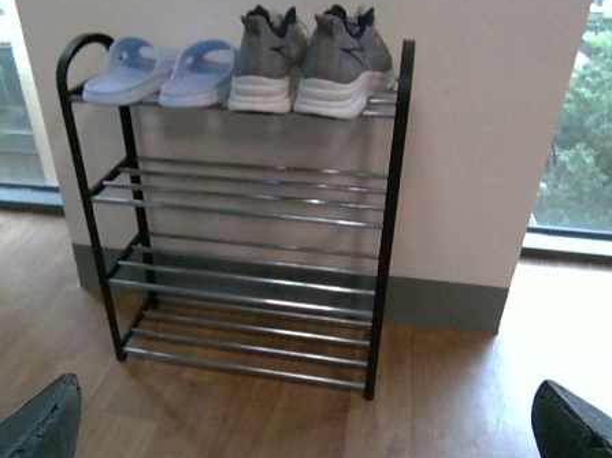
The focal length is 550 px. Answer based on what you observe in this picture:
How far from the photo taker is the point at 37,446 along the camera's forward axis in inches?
2.99

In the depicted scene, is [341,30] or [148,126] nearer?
[341,30]

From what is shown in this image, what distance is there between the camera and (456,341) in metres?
1.166

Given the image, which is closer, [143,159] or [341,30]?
[341,30]

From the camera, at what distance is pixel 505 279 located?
3.652 feet

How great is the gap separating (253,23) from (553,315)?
0.931 m

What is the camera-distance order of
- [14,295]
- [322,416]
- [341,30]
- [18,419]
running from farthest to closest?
[14,295]
[322,416]
[341,30]
[18,419]

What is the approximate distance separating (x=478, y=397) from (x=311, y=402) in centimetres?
31.5

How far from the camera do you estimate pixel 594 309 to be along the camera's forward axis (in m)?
1.272

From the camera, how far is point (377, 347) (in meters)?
0.971

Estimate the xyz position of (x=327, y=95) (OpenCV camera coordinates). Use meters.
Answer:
(0.029, -0.184, 0.773)

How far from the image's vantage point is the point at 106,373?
1.051 m

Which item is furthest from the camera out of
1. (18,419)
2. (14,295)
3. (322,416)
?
(14,295)

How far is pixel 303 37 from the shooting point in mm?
796

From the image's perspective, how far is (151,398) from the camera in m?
0.995

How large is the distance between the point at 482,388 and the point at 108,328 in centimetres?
79.1

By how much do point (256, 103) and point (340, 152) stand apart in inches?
11.20

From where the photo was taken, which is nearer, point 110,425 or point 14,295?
point 110,425

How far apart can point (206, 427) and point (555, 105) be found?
0.807 meters

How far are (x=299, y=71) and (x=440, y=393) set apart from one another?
640 millimetres

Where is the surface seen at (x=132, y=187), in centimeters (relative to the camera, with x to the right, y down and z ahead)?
(-34.8, -8.2, 107.6)

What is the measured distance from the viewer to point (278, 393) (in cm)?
102.0

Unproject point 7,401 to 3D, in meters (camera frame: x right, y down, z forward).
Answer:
(-0.580, 0.334, 0.992)
